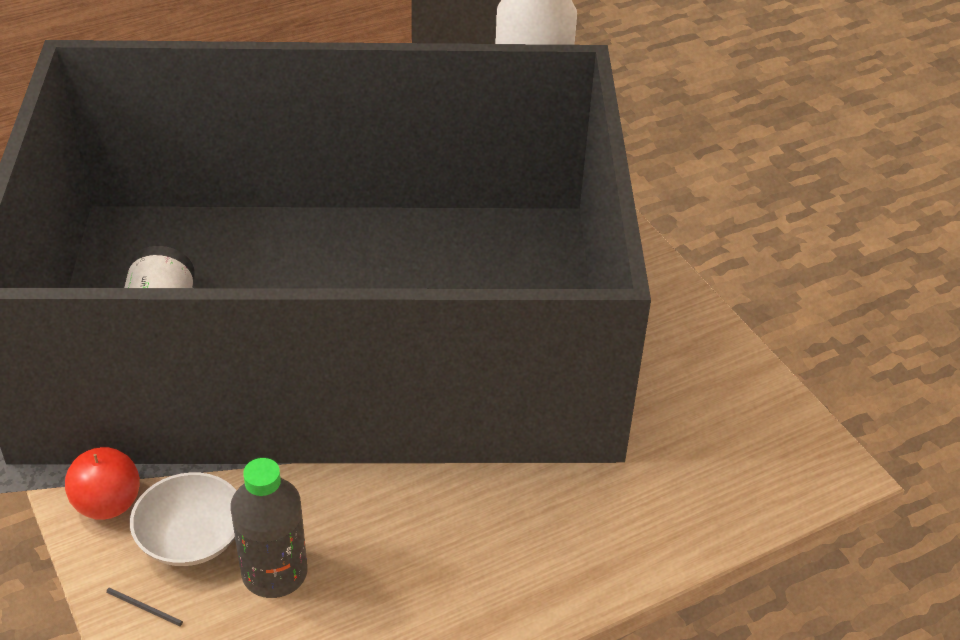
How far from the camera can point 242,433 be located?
128.4 cm

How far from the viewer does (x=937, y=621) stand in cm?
198.3

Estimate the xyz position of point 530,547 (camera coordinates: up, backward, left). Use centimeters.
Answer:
(-21.1, -125.4, -4.7)

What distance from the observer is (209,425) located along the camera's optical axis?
50.20 inches

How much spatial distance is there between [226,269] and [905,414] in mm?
1274

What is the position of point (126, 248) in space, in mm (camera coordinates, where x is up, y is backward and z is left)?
(81, -1530, 399)

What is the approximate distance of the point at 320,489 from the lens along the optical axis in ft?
4.252

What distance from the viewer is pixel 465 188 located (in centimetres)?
157.7

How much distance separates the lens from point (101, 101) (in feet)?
4.852

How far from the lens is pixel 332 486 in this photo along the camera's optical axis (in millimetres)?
1299

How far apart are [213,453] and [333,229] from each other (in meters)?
0.360

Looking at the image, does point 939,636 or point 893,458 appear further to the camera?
point 893,458

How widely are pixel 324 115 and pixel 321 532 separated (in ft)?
1.601

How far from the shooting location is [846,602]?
200.2cm

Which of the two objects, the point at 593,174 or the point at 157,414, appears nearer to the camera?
the point at 157,414

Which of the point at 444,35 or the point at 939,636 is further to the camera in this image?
the point at 444,35

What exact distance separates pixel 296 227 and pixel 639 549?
1.875ft
